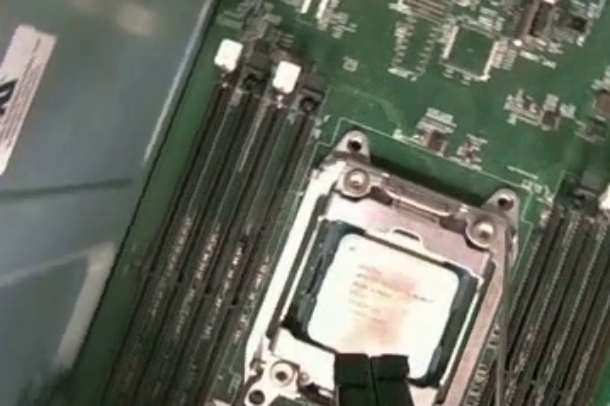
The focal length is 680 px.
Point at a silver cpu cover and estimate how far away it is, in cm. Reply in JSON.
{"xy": [415, 213], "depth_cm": 22.9}
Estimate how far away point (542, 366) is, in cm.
22.9
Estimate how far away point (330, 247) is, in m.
0.232
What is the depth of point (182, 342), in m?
0.231
